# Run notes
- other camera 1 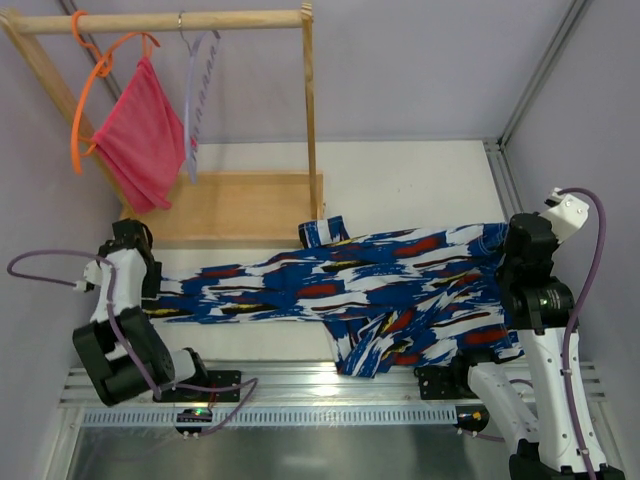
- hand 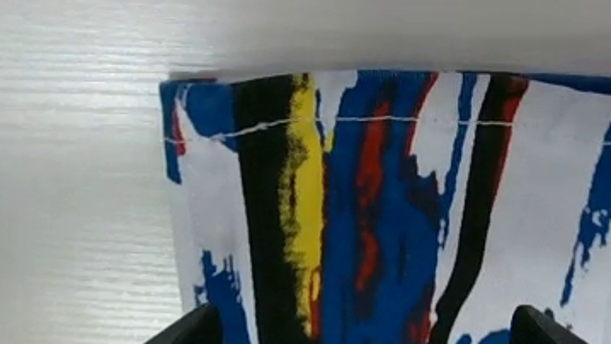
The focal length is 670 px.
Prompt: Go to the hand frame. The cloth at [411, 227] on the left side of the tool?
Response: no

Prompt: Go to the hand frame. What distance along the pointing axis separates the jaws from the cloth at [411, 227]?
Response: 5.8 cm

